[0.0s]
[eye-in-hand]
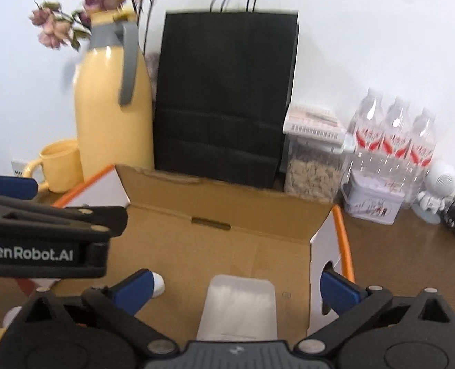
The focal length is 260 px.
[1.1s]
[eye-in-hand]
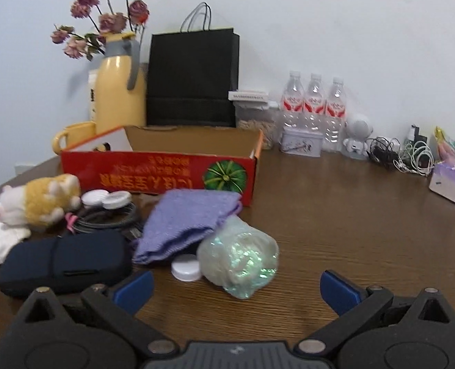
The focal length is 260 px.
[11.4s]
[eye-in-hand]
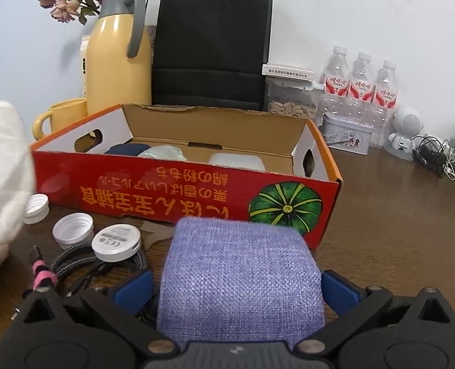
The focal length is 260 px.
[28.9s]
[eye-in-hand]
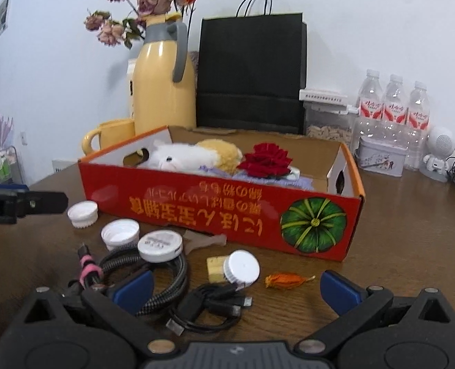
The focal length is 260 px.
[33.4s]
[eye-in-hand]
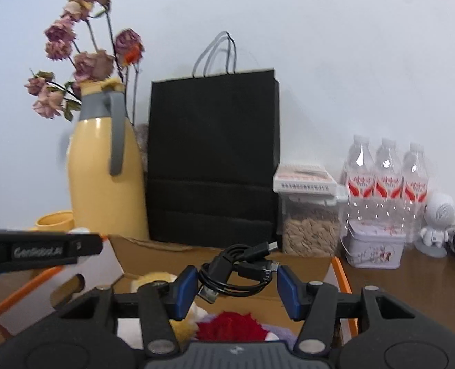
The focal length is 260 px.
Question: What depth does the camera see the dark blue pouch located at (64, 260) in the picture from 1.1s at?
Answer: Along the camera's viewing axis, the dark blue pouch located at (64, 260) in the picture from 1.1s is 185 mm out.

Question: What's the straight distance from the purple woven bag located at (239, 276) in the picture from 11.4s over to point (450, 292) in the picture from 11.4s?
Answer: Between the purple woven bag located at (239, 276) in the picture from 11.4s and point (450, 292) in the picture from 11.4s, the distance is 220 mm.

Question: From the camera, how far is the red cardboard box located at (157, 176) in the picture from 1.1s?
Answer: In camera coordinates, the red cardboard box located at (157, 176) in the picture from 1.1s has a depth of 355 mm.

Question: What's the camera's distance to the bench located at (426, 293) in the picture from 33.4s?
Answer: The bench located at (426, 293) in the picture from 33.4s lies at roughly 283 mm from the camera.

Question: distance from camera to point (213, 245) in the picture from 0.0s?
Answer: The distance between the camera and point (213, 245) in the picture from 0.0s comes out to 331 mm.

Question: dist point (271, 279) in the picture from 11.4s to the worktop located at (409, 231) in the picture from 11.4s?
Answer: A straight line from point (271, 279) in the picture from 11.4s to the worktop located at (409, 231) in the picture from 11.4s would be 230 mm long.

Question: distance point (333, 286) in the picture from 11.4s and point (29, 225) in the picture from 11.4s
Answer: The distance from point (333, 286) in the picture from 11.4s to point (29, 225) in the picture from 11.4s is 295 mm.

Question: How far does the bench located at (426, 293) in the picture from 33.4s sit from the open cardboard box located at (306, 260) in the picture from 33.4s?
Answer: From the open cardboard box located at (306, 260) in the picture from 33.4s to the bench located at (426, 293) in the picture from 33.4s it is 228 mm.

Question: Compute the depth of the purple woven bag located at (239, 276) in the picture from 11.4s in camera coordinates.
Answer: The camera sees the purple woven bag located at (239, 276) in the picture from 11.4s at a depth of 141 mm.

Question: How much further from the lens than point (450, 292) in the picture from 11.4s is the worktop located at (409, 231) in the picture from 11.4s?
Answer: Relative to point (450, 292) in the picture from 11.4s, the worktop located at (409, 231) in the picture from 11.4s is further back by 90 mm.

